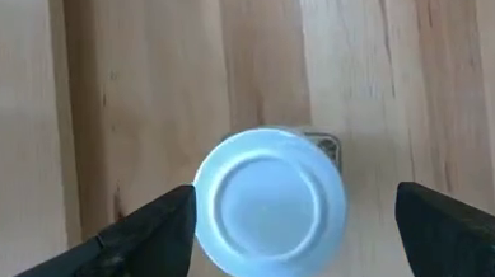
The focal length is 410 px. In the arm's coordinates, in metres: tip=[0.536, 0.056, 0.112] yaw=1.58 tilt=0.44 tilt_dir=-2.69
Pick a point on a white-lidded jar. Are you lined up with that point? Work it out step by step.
White-lidded jar: pixel (271, 193)
Spot straight below the gripper: (300, 199)
Offset right in the picture: about -0.008 m
Offset up in the picture: about 0.002 m
Picture right, in the arm's axes = (cos(yaw), sin(yaw)) = (cos(1.58), sin(1.58)) = (-0.009, 1.000)
Picture up, in the arm's axes = (-sin(yaw), cos(yaw)) = (-1.000, -0.009)
Move = offset right * picture right + offset up * picture up = -0.008 * (-0.009, 1.000) + 0.002 * (-1.000, -0.009) = (-0.002, -0.008) m
Target = tip + move = (0.536, 0.056) + (-0.002, -0.008) = (0.534, 0.048) m
Length of the move = sqrt((-0.002)^2 + (-0.008)^2) = 0.008 m
Lined up (within 0.02 m)? 0.008 < 0.02, so yes
